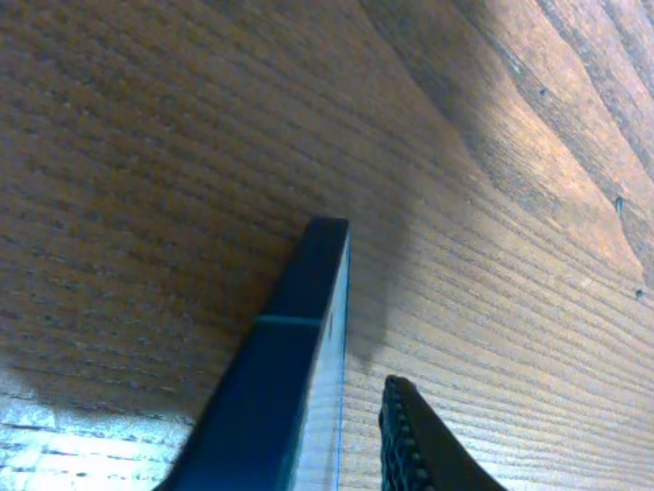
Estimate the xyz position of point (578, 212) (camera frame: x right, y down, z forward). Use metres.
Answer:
(0.071, -0.009, 0.123)

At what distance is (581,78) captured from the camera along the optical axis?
0.354 ft

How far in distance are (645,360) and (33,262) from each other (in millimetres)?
198

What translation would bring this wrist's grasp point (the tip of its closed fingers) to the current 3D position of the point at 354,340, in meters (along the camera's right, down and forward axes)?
(0.005, -0.012, 0.008)

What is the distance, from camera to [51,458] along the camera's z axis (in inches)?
3.23

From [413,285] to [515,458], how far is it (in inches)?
3.44

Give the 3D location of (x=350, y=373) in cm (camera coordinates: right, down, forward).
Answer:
(0.6, 3.1, 10.6)

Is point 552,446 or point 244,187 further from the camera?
point 552,446

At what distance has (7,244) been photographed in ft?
0.23

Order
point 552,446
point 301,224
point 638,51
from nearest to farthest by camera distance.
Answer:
point 301,224
point 638,51
point 552,446

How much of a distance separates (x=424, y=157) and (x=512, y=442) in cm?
10.5

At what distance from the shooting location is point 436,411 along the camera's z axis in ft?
0.40

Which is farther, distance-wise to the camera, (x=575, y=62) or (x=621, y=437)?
(x=621, y=437)

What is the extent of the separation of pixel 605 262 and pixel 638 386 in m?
0.07

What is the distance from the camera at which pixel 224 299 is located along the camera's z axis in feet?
0.28

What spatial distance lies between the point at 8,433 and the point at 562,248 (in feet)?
0.44

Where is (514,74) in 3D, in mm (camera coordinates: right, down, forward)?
(43, -39, 99)

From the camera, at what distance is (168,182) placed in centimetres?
7.6

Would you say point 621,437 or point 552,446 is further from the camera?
point 621,437

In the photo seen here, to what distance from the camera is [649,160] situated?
12.9 centimetres

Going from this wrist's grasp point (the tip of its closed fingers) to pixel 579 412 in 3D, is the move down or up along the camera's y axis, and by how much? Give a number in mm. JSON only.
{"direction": "down", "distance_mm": 27}

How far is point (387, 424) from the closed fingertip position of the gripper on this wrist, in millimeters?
13

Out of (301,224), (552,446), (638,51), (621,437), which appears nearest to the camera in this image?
(301,224)

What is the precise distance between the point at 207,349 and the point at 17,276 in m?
0.04

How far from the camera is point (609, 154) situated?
12.1 centimetres

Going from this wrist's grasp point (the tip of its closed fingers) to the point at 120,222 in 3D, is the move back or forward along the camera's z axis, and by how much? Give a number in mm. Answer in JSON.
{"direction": "back", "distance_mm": 21}

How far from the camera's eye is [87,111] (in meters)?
0.07
